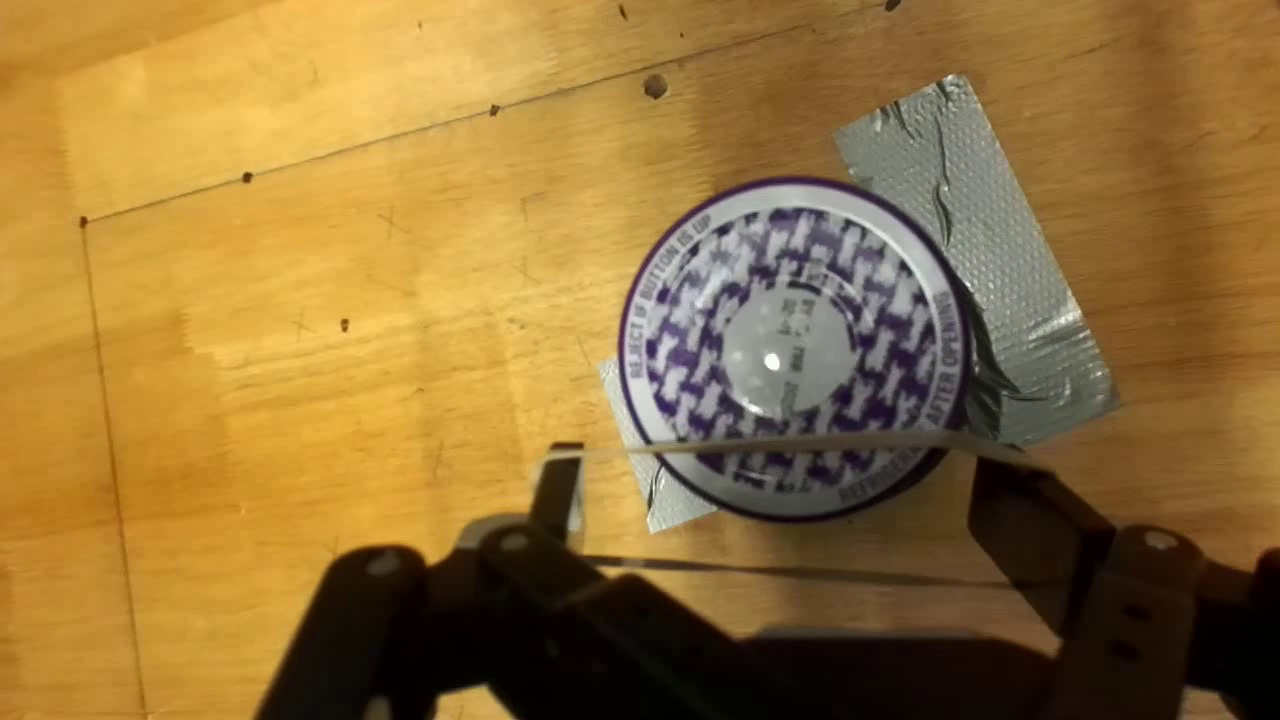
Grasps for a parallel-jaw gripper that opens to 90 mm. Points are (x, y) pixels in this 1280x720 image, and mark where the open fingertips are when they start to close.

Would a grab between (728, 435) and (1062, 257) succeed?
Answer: No

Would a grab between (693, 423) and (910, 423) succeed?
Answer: No

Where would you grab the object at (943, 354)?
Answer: [[730, 532], [855, 164]]

